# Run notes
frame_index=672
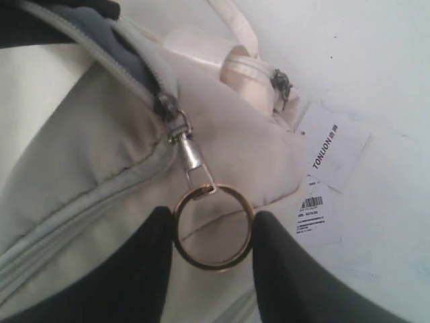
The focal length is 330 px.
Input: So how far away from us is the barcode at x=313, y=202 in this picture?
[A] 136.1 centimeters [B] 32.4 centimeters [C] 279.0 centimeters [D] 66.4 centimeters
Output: [B]
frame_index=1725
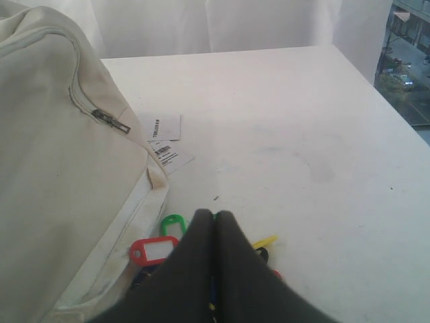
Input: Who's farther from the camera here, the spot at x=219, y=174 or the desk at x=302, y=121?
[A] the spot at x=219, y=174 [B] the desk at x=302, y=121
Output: [B]
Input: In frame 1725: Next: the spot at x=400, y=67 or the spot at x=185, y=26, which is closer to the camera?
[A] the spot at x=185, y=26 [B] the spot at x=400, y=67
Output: [A]
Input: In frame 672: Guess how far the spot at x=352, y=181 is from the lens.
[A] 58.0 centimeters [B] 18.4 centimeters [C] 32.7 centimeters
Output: [C]
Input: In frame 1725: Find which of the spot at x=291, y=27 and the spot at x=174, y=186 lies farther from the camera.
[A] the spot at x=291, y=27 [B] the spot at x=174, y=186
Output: [A]
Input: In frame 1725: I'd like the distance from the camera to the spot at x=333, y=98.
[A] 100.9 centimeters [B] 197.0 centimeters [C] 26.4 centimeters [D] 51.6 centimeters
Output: [D]
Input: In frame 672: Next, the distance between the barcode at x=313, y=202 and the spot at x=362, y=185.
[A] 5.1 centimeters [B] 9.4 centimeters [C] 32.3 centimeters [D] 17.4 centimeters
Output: [A]
